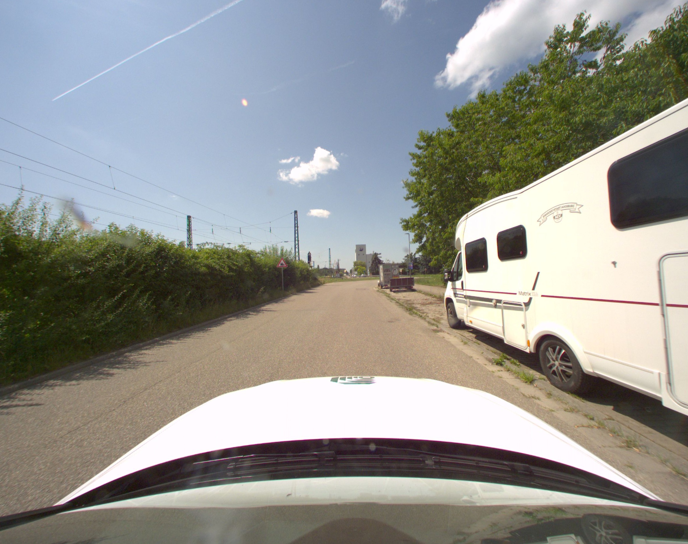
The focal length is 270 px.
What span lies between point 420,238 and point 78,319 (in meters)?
11.4

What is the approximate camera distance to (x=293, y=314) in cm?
1030

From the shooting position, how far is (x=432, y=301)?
13.1 metres

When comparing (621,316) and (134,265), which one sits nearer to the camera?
(621,316)

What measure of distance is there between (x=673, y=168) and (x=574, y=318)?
1632 mm

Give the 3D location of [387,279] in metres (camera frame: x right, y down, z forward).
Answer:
(4.25, 0.72, 26.47)

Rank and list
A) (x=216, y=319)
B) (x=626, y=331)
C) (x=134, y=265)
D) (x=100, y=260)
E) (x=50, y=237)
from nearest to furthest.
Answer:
(x=626, y=331), (x=50, y=237), (x=100, y=260), (x=134, y=265), (x=216, y=319)

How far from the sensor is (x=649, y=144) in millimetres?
2158

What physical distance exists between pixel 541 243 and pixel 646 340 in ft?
5.06

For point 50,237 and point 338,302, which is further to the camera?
point 338,302

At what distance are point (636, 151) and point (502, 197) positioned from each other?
2062 mm

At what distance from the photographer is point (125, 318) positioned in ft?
20.3

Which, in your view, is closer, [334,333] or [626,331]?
[626,331]

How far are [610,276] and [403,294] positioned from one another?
1581 cm

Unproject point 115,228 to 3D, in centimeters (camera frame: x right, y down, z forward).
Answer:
(-645, -121, 776)

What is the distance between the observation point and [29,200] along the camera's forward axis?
4809mm

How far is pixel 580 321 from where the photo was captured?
2.93 metres

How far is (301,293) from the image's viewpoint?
2207cm

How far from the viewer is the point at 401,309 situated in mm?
11432

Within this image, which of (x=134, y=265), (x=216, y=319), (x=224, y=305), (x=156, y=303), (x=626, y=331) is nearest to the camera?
(x=626, y=331)

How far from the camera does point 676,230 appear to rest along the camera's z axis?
6.58ft

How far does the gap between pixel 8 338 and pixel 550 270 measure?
303 inches

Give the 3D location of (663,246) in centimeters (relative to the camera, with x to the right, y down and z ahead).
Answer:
(253, -20, 210)
